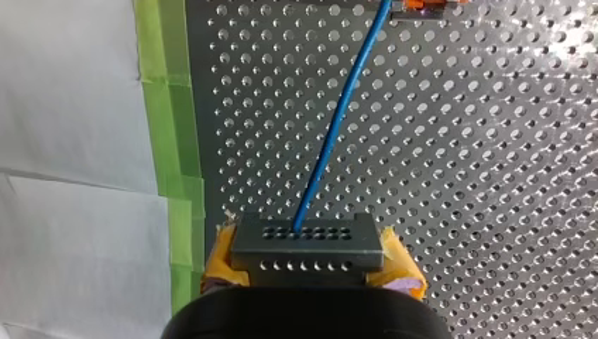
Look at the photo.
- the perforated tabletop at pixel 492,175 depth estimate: 38.4 cm.
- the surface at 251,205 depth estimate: 43.7 cm.
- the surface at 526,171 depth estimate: 37.8 cm.
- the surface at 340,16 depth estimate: 36.0 cm.
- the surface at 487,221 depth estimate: 40.0 cm.
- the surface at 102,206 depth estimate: 47.4 cm.
